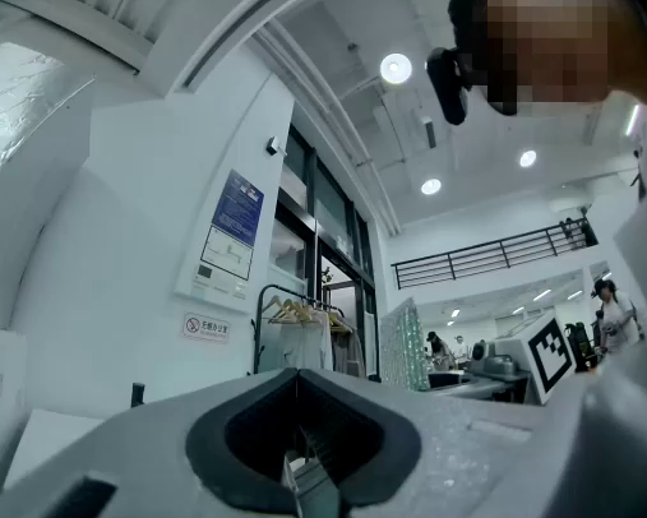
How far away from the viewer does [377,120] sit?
378.2cm

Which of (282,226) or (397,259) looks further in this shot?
(397,259)

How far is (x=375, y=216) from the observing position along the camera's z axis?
5.563m

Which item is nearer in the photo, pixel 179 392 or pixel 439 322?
pixel 179 392

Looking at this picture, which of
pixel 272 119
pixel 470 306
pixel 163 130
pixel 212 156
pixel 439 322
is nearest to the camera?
pixel 163 130

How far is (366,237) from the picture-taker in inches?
215.37

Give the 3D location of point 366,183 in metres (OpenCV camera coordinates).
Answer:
(1.088, -1.875, 4.655)

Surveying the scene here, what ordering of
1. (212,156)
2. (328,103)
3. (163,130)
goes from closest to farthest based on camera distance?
(163,130) < (212,156) < (328,103)

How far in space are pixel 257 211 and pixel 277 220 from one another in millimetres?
944

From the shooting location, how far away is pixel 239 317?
0.955 meters

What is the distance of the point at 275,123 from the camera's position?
1812mm

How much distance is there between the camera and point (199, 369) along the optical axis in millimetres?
678

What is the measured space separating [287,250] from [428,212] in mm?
5822

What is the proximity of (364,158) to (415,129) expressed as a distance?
1442 mm

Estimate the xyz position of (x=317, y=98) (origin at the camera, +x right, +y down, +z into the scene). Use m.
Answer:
(-0.031, -2.735, 2.813)

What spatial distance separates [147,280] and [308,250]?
1.934 m

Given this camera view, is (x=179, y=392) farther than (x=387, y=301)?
No

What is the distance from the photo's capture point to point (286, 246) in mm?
2221

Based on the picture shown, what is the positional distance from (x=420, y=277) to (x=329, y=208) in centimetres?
371.9

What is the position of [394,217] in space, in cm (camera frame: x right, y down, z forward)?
(223.3, -130.2, 592.1)

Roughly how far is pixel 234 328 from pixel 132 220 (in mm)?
720

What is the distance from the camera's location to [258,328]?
38.91 inches

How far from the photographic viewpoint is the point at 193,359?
0.670 meters
